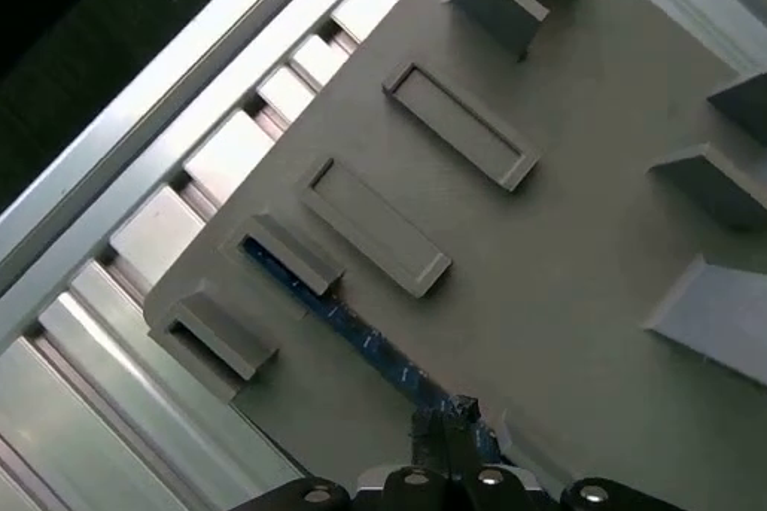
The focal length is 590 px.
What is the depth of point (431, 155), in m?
0.21
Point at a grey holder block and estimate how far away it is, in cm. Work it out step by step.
Location: (450, 110)
Endpoints: (398, 70), (526, 172)
Span in pixels = sqrt((526 - 398)**2 + (172 - 70)**2) = 164 px
Actual span ~ 5.6 cm
Distance = focal length * actual span / span in pixels = 590 * 5.6 / 164 = 20.1 cm
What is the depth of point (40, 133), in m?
1.06
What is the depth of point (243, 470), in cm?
21.6
